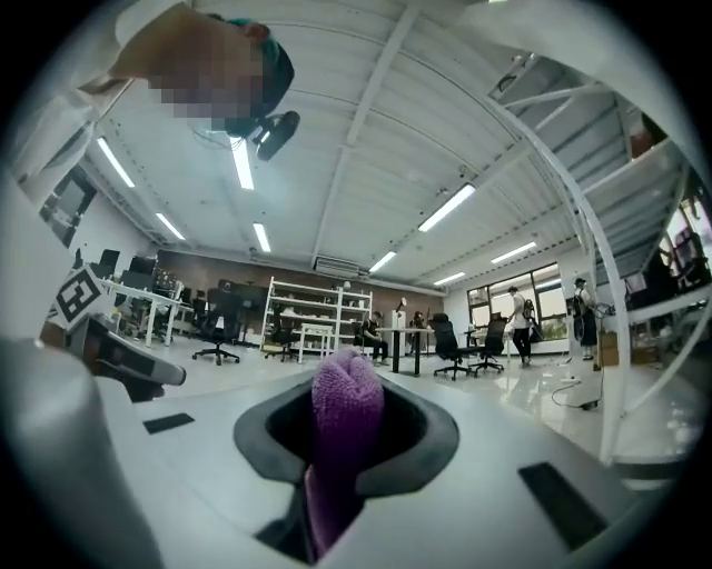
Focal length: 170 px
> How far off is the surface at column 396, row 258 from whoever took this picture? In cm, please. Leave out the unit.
461.0
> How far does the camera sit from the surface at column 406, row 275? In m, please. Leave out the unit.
5.699
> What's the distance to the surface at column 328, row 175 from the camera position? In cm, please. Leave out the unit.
221.7
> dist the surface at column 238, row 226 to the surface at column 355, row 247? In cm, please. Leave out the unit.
292.7
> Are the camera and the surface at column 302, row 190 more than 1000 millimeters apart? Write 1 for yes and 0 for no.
1
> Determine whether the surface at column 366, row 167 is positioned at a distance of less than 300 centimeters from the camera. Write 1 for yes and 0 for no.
1
